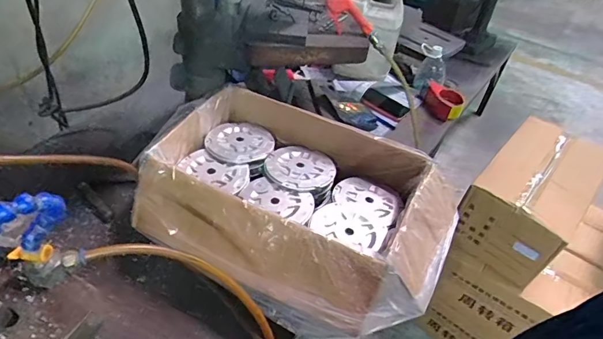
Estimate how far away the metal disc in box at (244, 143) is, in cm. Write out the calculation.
Edges: (203, 142), (275, 142)
True size ≈ 14.8 cm
Size in pixels = 275 − 203 = 72 px
Focal length ≈ 420 px
Depth = focal length × true size / size in pixels = 420 × 14.8 / 72 = 86.3 cm
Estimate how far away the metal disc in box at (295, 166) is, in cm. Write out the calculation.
Edges: (264, 161), (334, 178)
True size ≈ 14.4 cm
Size in pixels = √((334 − 264)² + (178 − 161)²) = 72 px
Depth = focal length × true size / size in pixels = 420 × 14.4 / 72 = 84.0 cm
